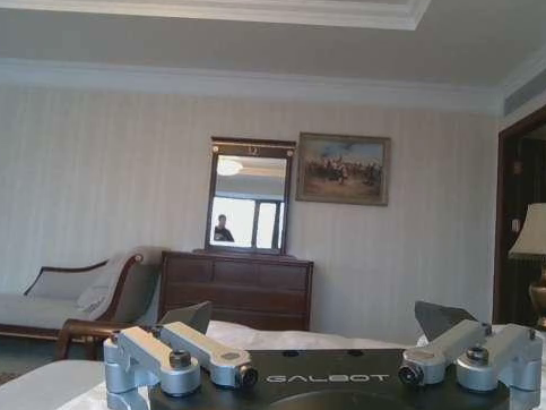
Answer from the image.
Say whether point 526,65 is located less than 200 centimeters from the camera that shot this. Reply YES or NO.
NO
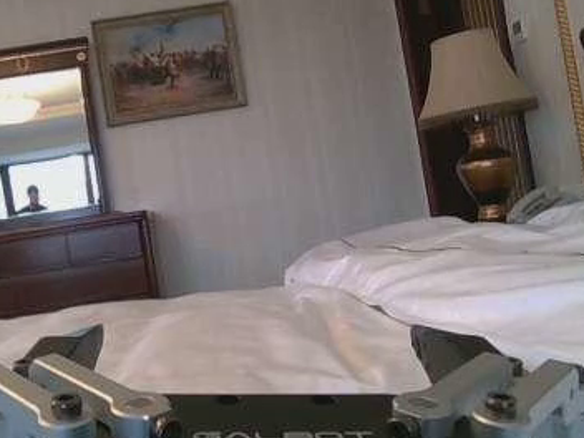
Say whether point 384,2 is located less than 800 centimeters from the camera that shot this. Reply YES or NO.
YES
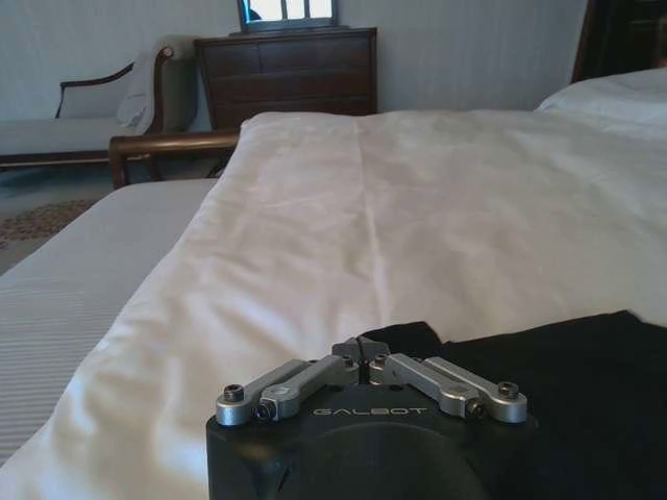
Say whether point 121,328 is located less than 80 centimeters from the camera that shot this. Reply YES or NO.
YES
